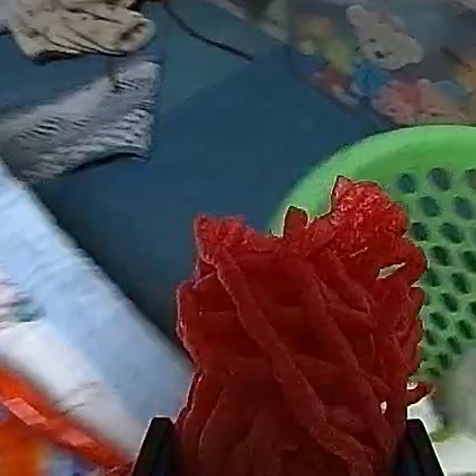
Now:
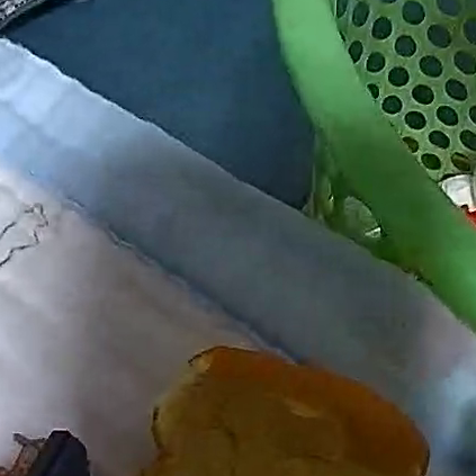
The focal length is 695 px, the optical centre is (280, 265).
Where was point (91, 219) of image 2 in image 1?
[126, 400]
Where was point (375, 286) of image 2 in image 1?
hidden
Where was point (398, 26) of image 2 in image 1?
hidden
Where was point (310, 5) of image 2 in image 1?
hidden
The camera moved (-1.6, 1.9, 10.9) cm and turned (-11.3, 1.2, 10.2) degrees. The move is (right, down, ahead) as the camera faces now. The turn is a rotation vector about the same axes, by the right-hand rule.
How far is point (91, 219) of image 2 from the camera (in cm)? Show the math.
Match in image 1: (126, 400)
Lens distortion: too large to triangulate
Depth by eye ≈ 14.9 cm
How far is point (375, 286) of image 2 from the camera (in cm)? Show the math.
Match in image 1: hidden, so can't triangulate
Depth by eye ≈ 14.1 cm
